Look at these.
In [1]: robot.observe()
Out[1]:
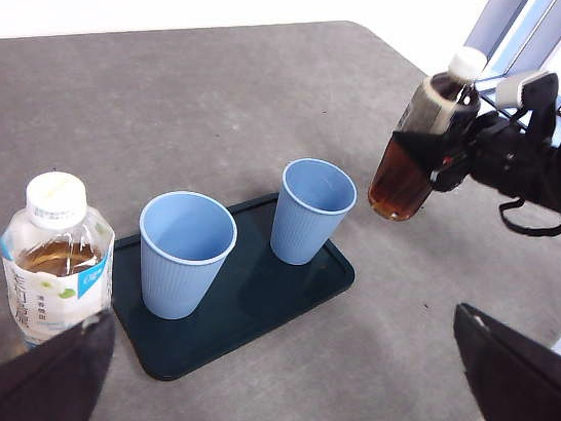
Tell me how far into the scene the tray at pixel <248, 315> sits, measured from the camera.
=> 0.491m
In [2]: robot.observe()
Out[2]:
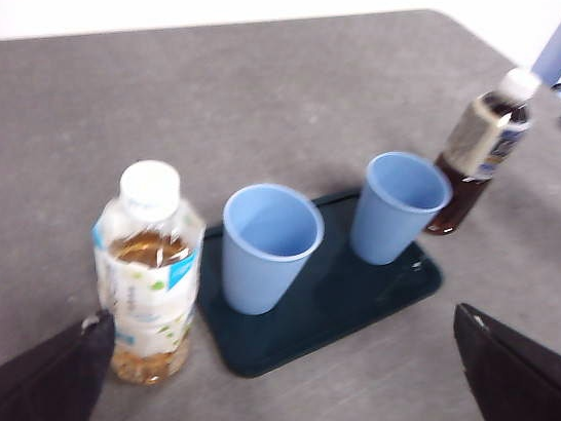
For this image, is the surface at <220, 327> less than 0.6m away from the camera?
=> yes
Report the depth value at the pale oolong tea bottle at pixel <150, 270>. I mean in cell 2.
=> 0.268m
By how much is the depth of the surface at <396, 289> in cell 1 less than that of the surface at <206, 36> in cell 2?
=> 0.207m
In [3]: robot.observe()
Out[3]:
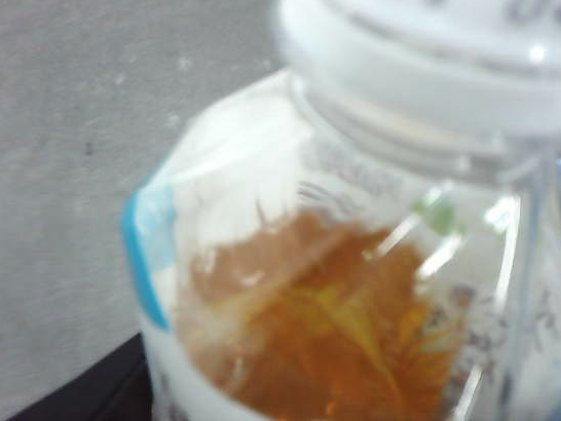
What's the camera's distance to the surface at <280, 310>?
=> 0.109m
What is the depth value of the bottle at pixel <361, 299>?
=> 0.143m
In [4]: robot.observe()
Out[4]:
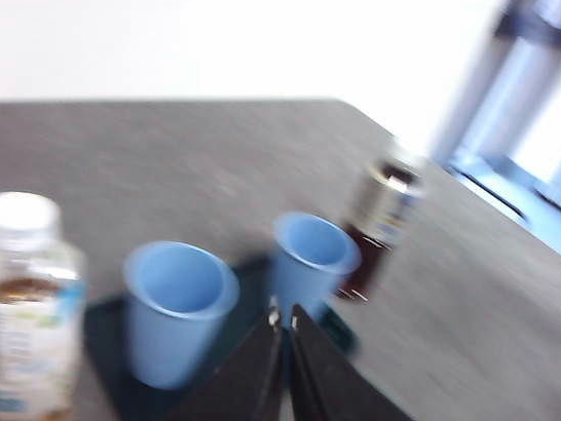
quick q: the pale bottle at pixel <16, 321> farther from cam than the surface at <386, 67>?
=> no
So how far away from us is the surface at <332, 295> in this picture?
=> 0.596m
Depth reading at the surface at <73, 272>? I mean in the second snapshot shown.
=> 0.443m
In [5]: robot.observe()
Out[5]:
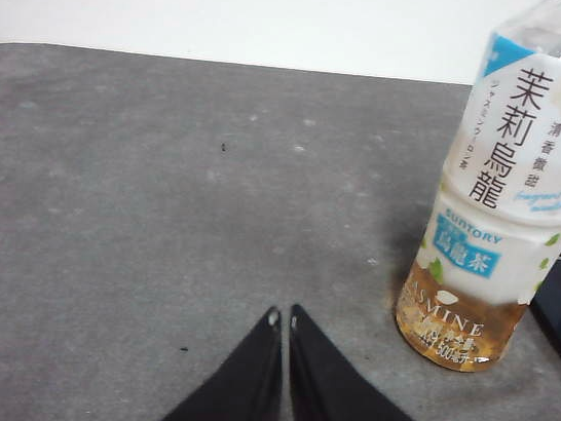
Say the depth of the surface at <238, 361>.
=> 0.092m
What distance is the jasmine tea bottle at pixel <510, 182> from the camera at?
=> 0.193m
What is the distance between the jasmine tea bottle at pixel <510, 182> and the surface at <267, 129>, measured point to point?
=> 0.344m
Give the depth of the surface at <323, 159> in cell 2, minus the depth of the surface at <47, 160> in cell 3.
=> 0.232m
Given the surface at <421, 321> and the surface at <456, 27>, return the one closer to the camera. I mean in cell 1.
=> the surface at <421, 321>
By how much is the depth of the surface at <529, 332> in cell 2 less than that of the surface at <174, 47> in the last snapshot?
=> 0.170m
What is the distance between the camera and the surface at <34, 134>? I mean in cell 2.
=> 0.548m
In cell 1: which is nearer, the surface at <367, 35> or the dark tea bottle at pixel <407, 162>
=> the dark tea bottle at pixel <407, 162>
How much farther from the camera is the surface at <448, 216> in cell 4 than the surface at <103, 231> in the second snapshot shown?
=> 0.602m
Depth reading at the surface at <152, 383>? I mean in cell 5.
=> 0.238m
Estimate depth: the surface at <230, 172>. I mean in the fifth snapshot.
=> 0.423m
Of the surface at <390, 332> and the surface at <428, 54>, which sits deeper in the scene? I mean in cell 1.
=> the surface at <428, 54>
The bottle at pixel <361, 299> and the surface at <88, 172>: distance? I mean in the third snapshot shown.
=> 0.317m
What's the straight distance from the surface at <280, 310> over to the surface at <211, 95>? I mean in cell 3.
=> 0.347m
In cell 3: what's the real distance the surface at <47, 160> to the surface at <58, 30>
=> 0.182m
